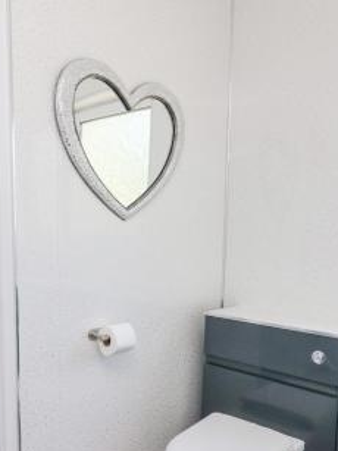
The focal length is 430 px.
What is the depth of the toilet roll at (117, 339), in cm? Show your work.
Edge pixels: (97, 345), (136, 333)
True size ≈ 13.8 cm
Size in the image = √((136 − 97)² + (345 − 333)²) = 41 px
Distance from the camera = focal length × true size ÷ size in the image = 430 × 13.8 ÷ 41 = 144.7 cm
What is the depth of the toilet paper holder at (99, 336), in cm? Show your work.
Edge pixels: (87, 332), (111, 340)
True size ≈ 9.0 cm
Size in the image = √((111 − 87)² + (340 − 332)²) = 25 px
Distance from the camera = focal length × true size ÷ size in the image = 430 × 9.0 ÷ 25 = 154.8 cm
